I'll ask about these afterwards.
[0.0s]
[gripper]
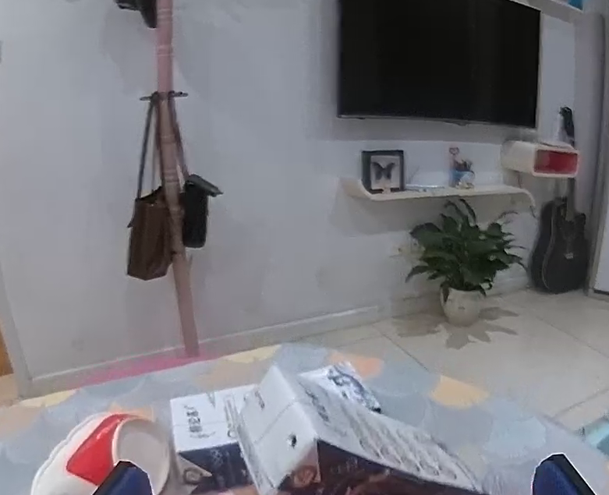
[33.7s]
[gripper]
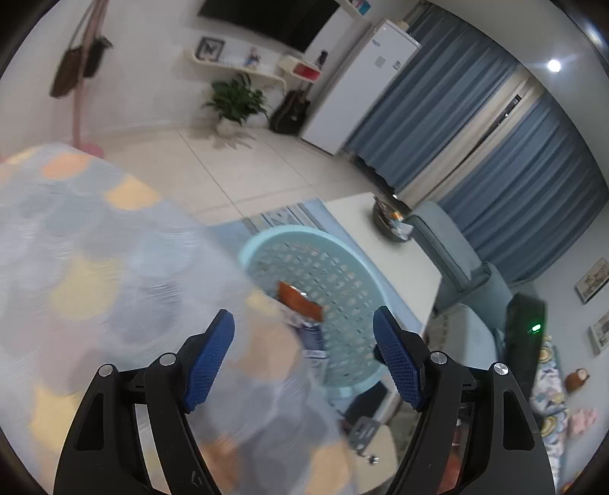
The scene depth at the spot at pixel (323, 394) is 0.14 metres.
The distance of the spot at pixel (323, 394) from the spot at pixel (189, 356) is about 0.11 metres.
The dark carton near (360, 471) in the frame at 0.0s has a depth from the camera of 0.18 metres.
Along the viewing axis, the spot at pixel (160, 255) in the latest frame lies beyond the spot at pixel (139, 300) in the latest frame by 0.02 metres.
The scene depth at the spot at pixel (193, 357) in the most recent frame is 0.08 metres.
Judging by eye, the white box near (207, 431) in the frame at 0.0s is 0.27 metres from the camera.
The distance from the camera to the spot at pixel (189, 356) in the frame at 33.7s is 0.08 metres.
